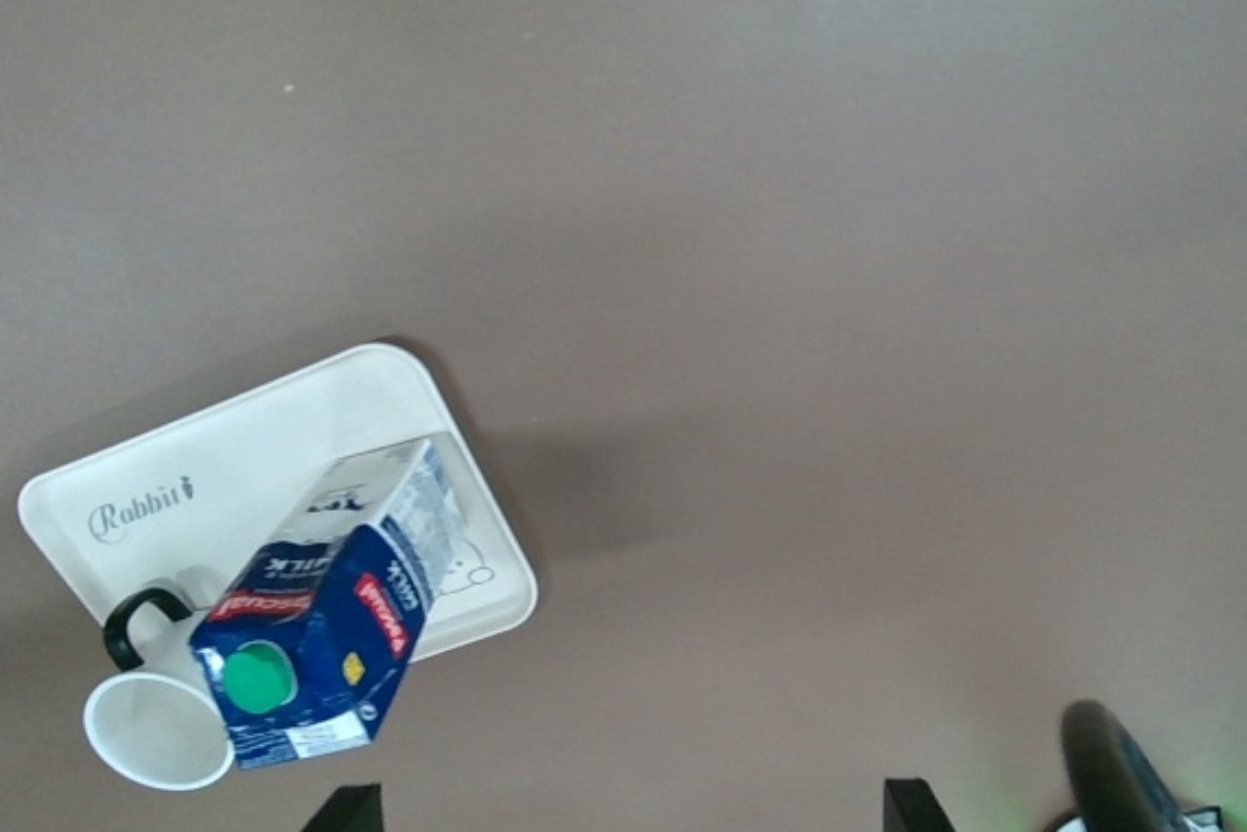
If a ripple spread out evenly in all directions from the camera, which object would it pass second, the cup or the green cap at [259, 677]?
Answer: the cup
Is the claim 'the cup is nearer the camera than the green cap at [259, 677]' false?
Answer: yes
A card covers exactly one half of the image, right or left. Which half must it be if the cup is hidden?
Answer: left
